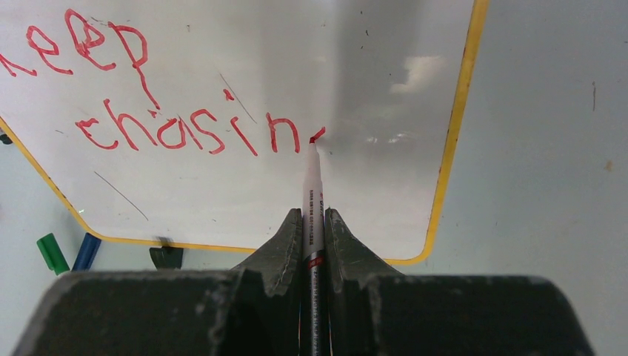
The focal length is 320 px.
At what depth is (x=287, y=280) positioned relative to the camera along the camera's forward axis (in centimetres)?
7.2

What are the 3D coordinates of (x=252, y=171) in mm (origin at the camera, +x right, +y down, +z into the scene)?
(-42, -5, 209)

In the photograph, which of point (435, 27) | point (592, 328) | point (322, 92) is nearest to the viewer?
point (435, 27)

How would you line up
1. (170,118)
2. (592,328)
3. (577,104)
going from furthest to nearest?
(577,104), (592,328), (170,118)

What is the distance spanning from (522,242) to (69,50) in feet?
1.09

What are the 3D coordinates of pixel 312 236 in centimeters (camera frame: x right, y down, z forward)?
(-0.2, 2.1, 11.4)

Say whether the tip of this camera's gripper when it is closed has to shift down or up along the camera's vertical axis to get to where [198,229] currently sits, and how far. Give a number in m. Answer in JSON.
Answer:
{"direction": "down", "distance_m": 0.024}

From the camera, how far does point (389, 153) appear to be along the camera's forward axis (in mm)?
184

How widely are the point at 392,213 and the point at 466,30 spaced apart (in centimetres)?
11.7

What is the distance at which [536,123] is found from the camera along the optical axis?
0.856ft

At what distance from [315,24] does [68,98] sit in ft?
0.53

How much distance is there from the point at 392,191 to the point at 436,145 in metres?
0.04

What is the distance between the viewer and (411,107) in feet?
0.54

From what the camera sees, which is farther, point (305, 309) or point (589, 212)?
point (589, 212)

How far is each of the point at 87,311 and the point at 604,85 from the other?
0.35 m

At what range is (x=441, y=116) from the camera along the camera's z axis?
0.539 ft

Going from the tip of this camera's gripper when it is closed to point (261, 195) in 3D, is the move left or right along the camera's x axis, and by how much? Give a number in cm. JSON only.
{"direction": "left", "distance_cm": 3.8}

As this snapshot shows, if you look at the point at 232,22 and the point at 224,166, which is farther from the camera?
the point at 224,166

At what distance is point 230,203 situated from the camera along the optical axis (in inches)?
9.16

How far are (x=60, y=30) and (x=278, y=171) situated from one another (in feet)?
0.46

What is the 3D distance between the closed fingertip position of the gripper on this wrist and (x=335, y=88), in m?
0.07

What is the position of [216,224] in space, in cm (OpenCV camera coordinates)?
(-7.9, 3.5, 25.1)

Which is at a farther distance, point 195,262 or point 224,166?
point 195,262

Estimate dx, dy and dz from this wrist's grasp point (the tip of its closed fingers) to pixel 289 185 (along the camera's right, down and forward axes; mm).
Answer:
(-17, -13, 62)

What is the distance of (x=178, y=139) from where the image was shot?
202 mm

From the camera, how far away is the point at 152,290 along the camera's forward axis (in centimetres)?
3.4

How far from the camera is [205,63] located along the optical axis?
0.544 feet
